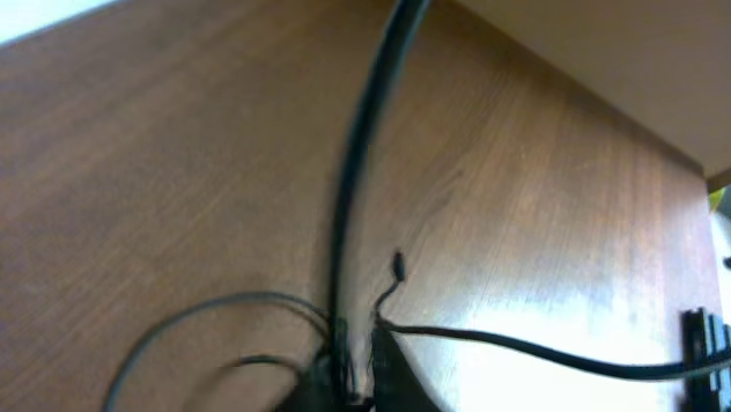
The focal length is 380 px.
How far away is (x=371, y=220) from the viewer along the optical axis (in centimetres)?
36.5

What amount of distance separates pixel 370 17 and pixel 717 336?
585mm

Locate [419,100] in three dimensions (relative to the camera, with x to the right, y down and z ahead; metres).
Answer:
(0.069, -0.136, 0.483)

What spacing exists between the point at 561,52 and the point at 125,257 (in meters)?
0.703

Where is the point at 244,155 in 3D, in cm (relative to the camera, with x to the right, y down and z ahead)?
(-11.5, -4.8, 35.7)

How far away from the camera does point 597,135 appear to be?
58.3 cm

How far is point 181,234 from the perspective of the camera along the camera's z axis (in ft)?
0.986

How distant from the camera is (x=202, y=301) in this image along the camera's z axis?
280 mm

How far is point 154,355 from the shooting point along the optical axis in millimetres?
253

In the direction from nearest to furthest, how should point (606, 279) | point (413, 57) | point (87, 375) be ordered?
point (87, 375) → point (606, 279) → point (413, 57)

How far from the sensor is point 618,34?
58.7cm

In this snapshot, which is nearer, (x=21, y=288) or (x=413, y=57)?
(x=21, y=288)

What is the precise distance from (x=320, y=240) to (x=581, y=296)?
0.951 ft

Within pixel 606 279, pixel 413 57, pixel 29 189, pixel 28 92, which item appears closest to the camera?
pixel 29 189

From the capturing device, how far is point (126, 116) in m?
0.338

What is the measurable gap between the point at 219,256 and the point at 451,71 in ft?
1.362

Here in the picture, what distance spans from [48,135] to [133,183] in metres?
0.079

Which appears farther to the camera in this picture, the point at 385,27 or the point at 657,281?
the point at 385,27

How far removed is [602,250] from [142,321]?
1.583 ft

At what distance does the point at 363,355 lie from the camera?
299 mm

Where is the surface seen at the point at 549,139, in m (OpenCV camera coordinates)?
(0.265, -0.096, 0.535)

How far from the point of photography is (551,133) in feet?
1.781

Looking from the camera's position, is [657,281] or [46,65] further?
[657,281]
